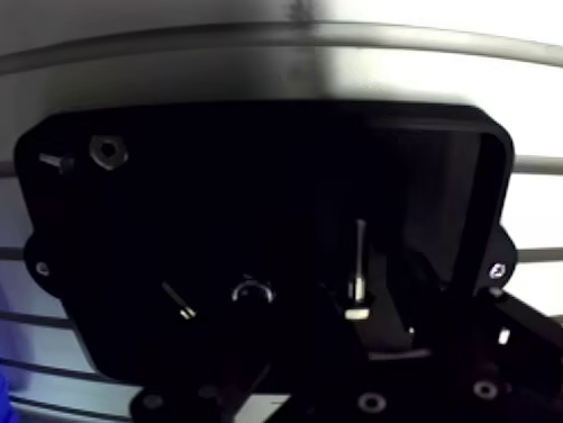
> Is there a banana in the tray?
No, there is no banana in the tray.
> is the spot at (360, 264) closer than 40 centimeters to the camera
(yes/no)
yes
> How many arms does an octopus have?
Eight
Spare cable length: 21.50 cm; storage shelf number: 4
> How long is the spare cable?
21.50 cm
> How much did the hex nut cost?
Can't tell from the photo
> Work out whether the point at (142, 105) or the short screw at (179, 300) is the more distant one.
short screw at (179, 300)
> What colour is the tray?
Black
